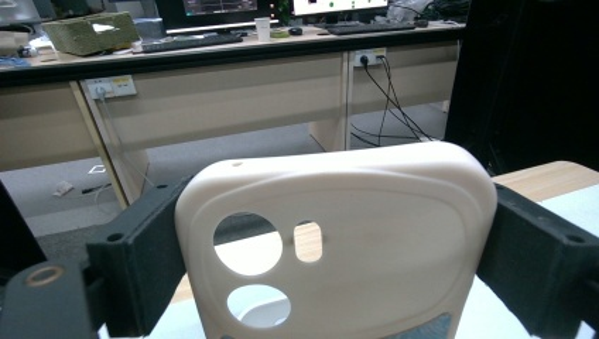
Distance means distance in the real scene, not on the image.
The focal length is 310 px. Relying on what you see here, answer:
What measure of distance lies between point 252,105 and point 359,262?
1.535m

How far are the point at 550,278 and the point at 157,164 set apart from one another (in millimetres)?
2267

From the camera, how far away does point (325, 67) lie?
1.539 metres

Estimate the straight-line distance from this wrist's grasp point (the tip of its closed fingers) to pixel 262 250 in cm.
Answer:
32.1

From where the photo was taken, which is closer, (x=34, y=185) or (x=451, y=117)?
(x=451, y=117)

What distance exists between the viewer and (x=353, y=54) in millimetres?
1509

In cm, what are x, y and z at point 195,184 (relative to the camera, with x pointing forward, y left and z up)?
(7.5, 2.5, -0.4)

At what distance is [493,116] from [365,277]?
4.862 feet

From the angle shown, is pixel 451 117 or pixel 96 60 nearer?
pixel 96 60

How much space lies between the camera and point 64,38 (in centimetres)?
129.0

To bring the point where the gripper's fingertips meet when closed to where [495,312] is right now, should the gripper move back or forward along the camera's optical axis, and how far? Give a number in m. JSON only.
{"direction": "forward", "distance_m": 0.189}

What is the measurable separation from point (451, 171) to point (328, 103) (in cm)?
162.4

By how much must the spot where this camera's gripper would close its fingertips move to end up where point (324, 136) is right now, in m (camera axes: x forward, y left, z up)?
(1.916, -0.166, 0.225)

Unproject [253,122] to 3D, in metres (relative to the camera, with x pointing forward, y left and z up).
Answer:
(1.609, 0.231, 0.248)

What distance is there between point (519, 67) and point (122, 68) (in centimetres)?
144.3

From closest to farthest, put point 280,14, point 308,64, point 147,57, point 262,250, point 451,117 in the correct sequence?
point 262,250 → point 147,57 → point 451,117 → point 308,64 → point 280,14

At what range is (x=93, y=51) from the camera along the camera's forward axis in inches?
50.37

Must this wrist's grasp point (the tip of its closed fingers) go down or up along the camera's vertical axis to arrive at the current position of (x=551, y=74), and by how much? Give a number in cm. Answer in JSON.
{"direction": "up", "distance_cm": 35.1}

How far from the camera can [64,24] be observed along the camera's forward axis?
1214mm

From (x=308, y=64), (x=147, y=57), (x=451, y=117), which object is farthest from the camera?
(x=308, y=64)

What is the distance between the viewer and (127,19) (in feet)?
4.459

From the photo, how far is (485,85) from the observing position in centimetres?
126.4

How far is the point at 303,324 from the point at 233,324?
0.066 ft

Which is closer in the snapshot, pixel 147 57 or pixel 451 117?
pixel 147 57

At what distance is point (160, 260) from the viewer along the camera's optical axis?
0.074 meters

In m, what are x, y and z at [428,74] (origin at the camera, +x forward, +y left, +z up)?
(1.699, -0.733, 0.532)

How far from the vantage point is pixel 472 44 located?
3.844 feet
